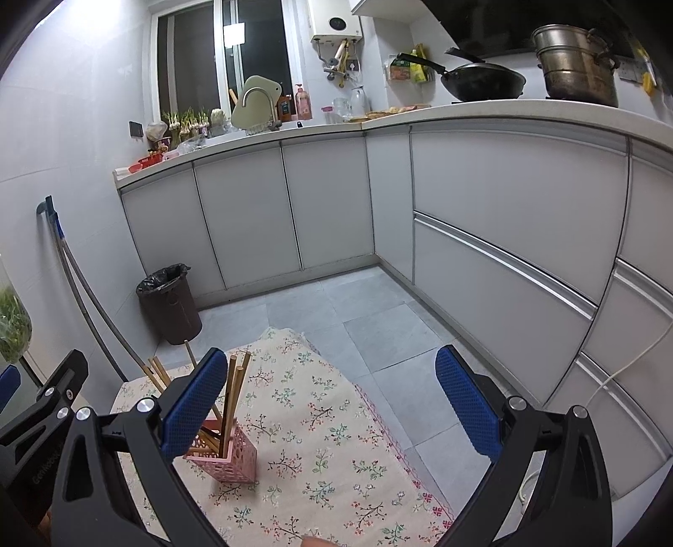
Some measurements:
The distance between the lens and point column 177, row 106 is 126 cm.
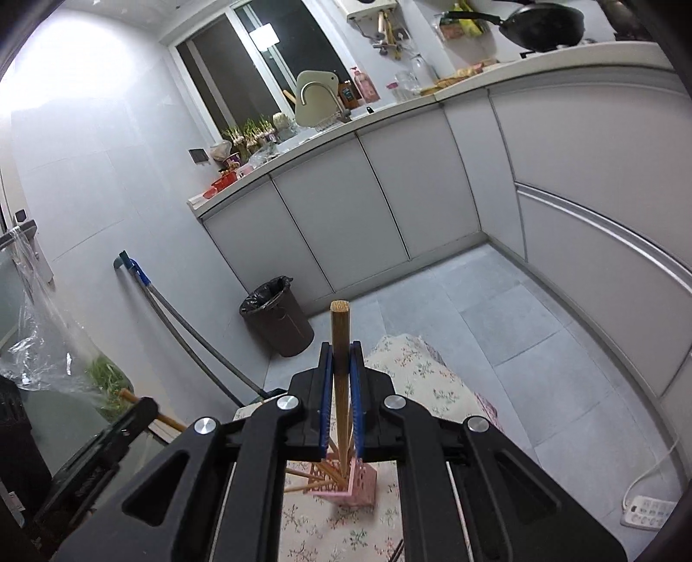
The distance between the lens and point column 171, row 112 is 108 cm.
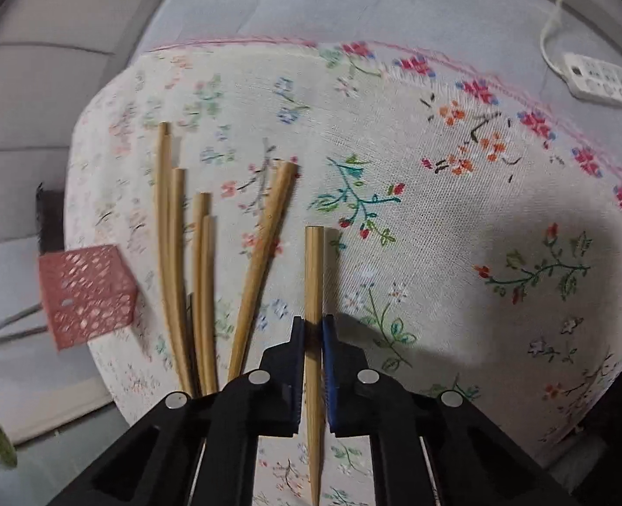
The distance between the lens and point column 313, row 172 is 12 cm.
